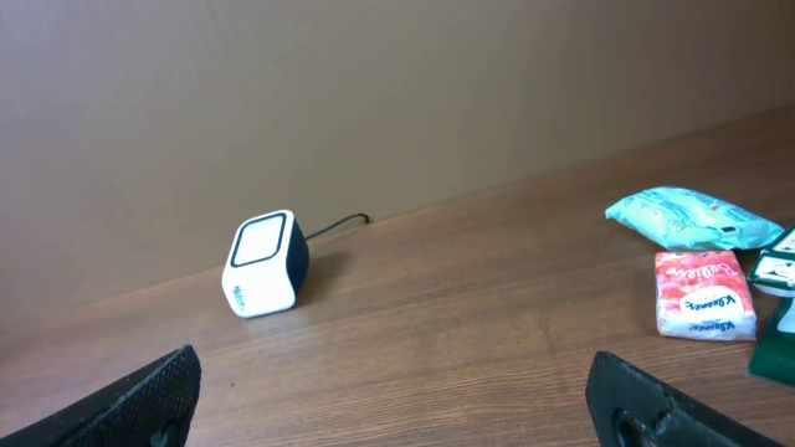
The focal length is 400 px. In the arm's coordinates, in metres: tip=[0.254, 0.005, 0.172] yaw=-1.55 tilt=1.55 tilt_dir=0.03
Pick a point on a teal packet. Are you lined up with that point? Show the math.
Teal packet: pixel (686, 219)
Going straight down, the gripper lands: below the picture
Gap right in the picture ≈ 0.223 m
Gap up in the picture ≈ 0.254 m
Picture right, in the arm's axes = (cos(yaw), sin(yaw)) = (cos(-1.55), sin(-1.55)) = (0.021, -1.000)
Picture up, in the arm's axes = (-sin(yaw), cos(yaw)) = (1.000, 0.021)
Move = gap right · picture right + gap up · picture up = 0.223 · (0.021, -1.000) + 0.254 · (1.000, 0.021) = (0.259, -0.218) m
Goal = tip + move = (0.254, 0.005) + (0.259, -0.218) = (0.513, -0.213) m
Length of the move = √(0.259² + (-0.218)²) = 0.339 m
Lined up (within 0.02 m)? 0.339 ≥ 0.02, so no
